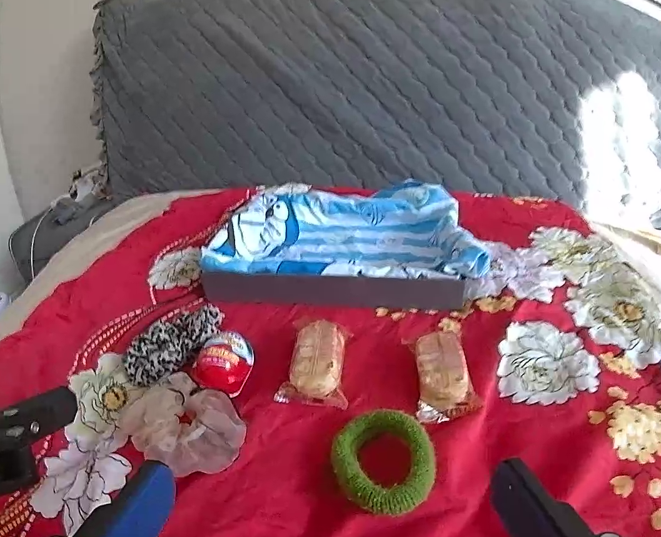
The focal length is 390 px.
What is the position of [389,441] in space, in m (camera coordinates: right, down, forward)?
(0.040, 0.114, 0.235)

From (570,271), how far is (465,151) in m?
0.407

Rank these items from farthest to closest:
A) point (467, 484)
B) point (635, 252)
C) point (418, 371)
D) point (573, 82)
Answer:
point (573, 82)
point (635, 252)
point (418, 371)
point (467, 484)

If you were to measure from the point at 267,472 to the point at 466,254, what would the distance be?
265mm

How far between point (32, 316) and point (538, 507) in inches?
21.30

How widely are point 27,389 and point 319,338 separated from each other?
1.011 ft

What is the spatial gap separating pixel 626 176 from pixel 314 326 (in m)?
0.743

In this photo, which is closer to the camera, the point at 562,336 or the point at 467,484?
the point at 467,484

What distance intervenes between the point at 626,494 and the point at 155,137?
3.128 feet

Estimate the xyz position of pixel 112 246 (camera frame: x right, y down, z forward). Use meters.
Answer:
(-0.388, -0.057, 0.611)

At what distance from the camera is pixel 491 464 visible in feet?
0.688

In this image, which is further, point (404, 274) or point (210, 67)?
point (210, 67)

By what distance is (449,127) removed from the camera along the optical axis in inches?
28.50

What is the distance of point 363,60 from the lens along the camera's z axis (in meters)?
0.734

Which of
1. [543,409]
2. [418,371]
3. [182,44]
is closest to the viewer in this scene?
[543,409]

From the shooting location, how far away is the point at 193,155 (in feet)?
2.634

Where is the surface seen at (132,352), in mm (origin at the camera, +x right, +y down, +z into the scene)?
(-185, 70, 318)

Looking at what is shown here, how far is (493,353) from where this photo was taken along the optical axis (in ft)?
0.967

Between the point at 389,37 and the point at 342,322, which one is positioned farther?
the point at 389,37

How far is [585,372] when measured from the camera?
259 millimetres

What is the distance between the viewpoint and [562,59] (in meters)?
0.590

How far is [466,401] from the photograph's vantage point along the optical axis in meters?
0.247

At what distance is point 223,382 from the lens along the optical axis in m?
0.287
